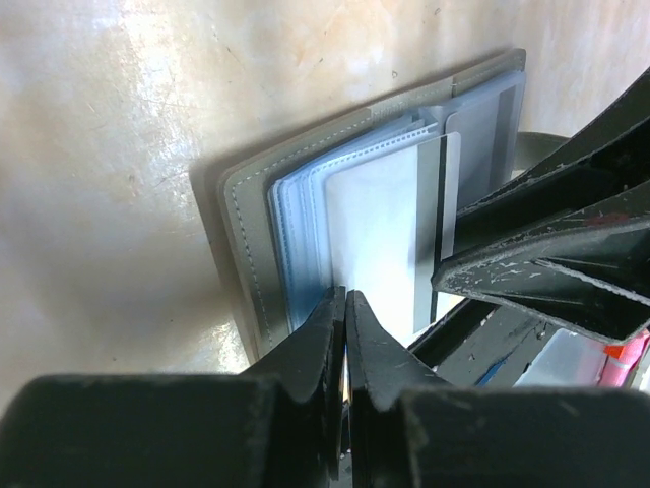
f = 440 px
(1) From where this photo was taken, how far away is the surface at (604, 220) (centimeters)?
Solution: 13.7cm or so.
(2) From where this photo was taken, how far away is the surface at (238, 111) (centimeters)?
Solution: 11.1cm or so.
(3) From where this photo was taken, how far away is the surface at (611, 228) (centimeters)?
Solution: 13.4cm or so.
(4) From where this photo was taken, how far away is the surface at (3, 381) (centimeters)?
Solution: 9.5cm or so.
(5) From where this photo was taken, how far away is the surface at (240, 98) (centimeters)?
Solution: 11.0cm or so.
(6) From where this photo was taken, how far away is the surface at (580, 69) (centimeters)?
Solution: 25.7cm or so.
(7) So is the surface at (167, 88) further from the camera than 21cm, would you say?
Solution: no
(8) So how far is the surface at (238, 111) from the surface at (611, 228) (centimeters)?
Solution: roughly 11.8cm
